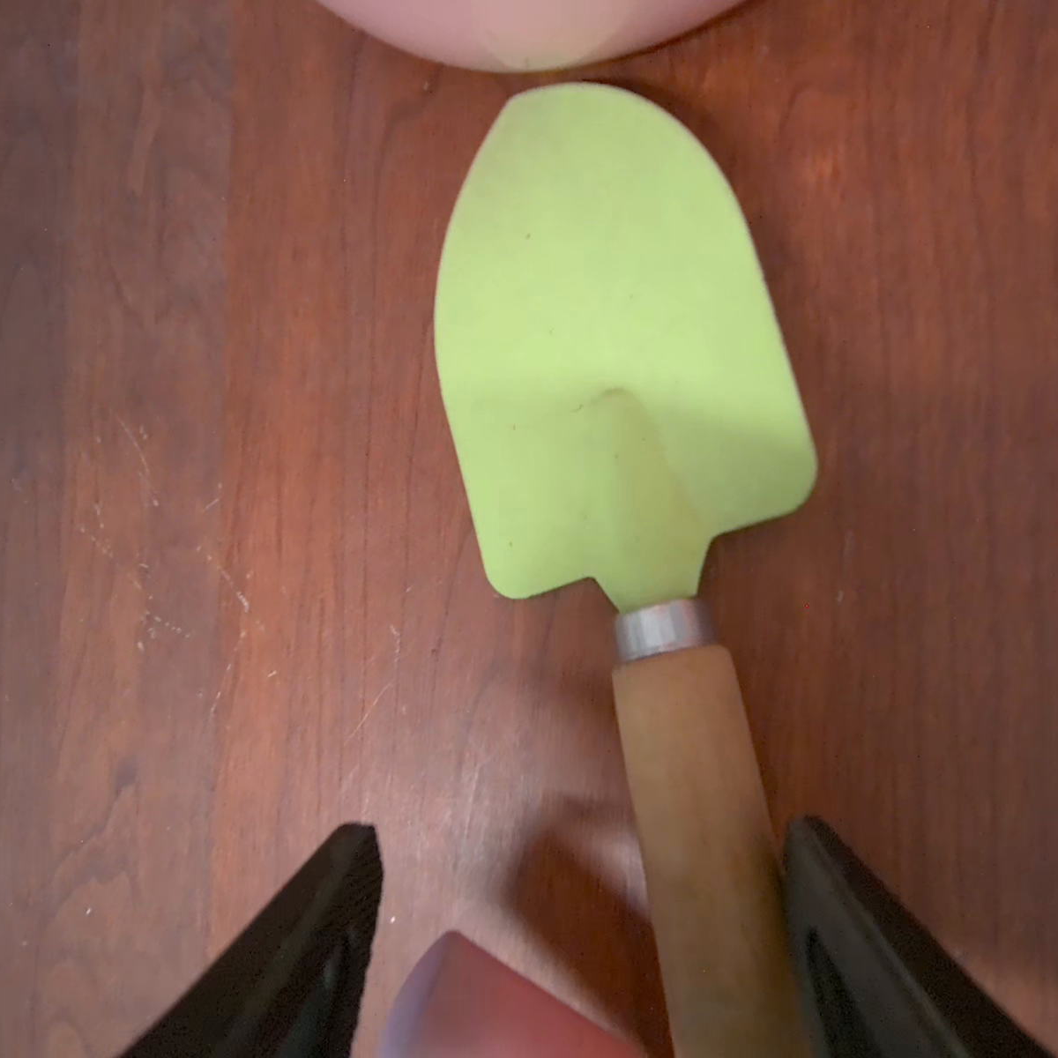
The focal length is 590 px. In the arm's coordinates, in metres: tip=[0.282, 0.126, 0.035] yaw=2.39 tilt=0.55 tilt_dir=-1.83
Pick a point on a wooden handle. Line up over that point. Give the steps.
Wooden handle: pixel (700, 807)
Where the gripper would land: (629, 787)
Offset right in the picture ≈ 0.017 m
Offset up in the picture ≈ 0.011 m (measured in the arm's xy plane; from this camera angle, the point appears below the landing spot)
Picture right, in the arm's axes = (cos(yaw), sin(yaw)) = (cos(2.39), sin(2.39)) = (-0.731, 0.683)
Picture up, in the arm's axes = (-sin(yaw), cos(yaw)) = (-0.683, -0.731)
Move = offset right * picture right + offset up * picture up = 0.017 * (-0.731, 0.683) + 0.011 * (-0.683, -0.731) = (-0.020, 0.004) m
Target = tip + move = (0.282, 0.126) + (-0.020, 0.004) = (0.262, 0.130) m
Distance to move = sqrt((-0.020)^2 + 0.004^2) = 0.02040 m
Lined up already (within 0.02 m)? 0.02040 >= 0.02, so no
